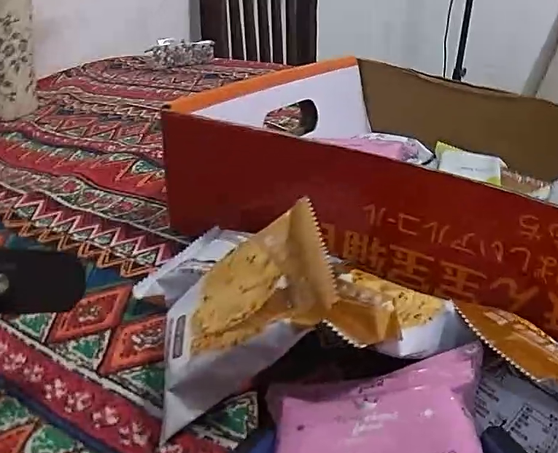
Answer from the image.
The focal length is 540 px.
real distance the point at [304, 288] to the point at [441, 440] (cm): 6.6
the orange box at pixel [451, 255] depth (from camera) (cm): 20.9
range to the point at [86, 415] (cm): 17.9
the point at [44, 76] depth from viewpoint (cm): 71.1
farther one between the point at [273, 279] and the point at [184, 176]: point at [184, 176]
